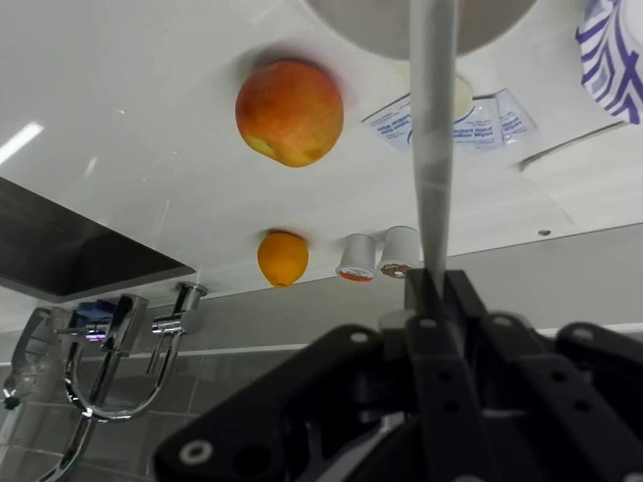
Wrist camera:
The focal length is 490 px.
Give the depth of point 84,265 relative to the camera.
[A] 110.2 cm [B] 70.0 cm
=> [A] 110.2 cm
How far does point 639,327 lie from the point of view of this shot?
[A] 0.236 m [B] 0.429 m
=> [B] 0.429 m
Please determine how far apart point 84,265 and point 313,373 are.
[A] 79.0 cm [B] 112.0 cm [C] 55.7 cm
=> [B] 112.0 cm
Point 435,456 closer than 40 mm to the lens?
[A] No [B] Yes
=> [A] No
